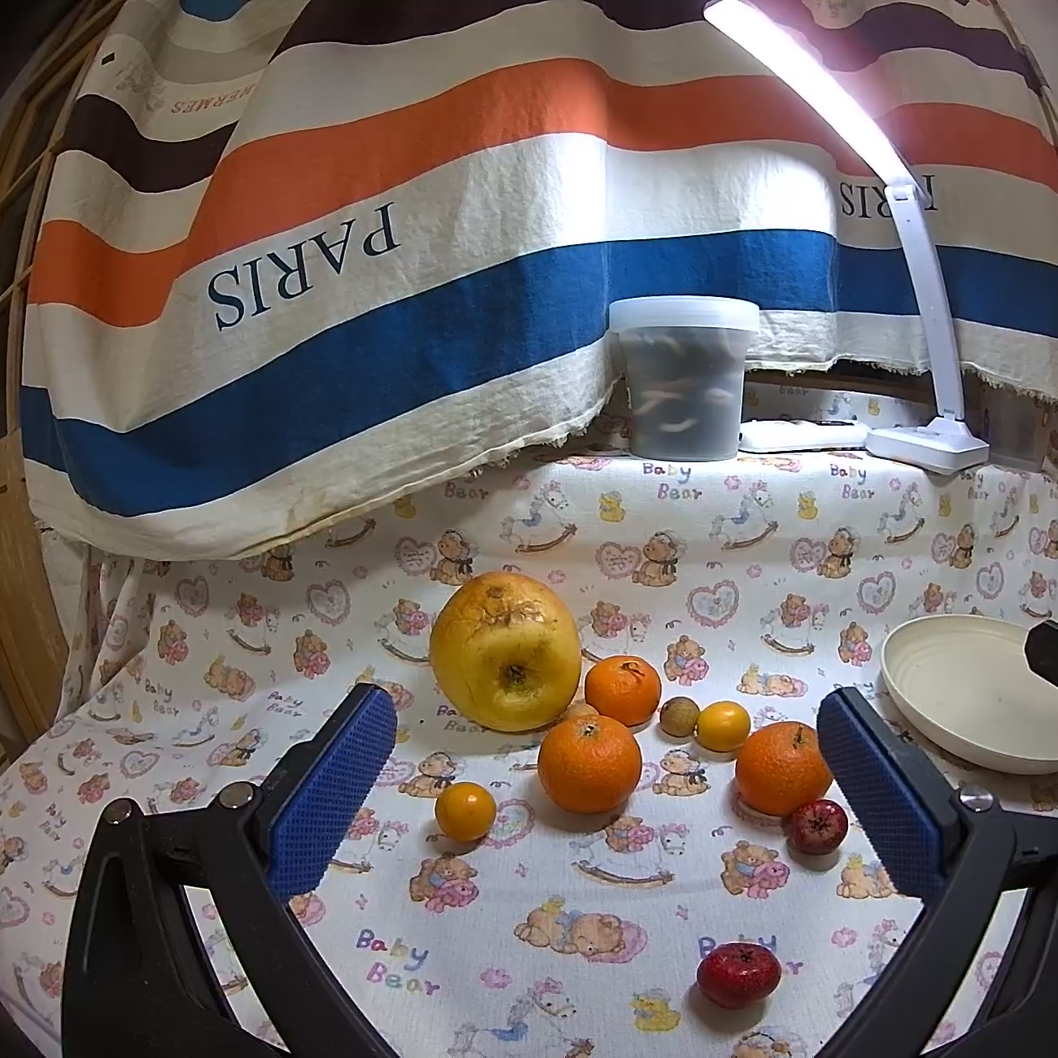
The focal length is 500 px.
If someone subtracted the length of the orange at pixel column 589, row 758 from the length of the large yellow fruit at pixel column 504, row 640 and got a positive number, did they make an error? -> no
A vertical line starts at the photo's centre and slides sideways. To cross the plate at pixel column 955, row 674 before reaching a side edge, which way should it slide, right or left? -> right
If the large yellow fruit at pixel column 504, row 640 and the orange at pixel column 589, row 758 were moved into a crowded drawer, which would need the larger clear patch, the orange at pixel column 589, row 758 or the large yellow fruit at pixel column 504, row 640? -> the large yellow fruit
Pulling the plate at pixel column 955, row 674 toward the side edge of the photo it's farthest from: right or left? -> left
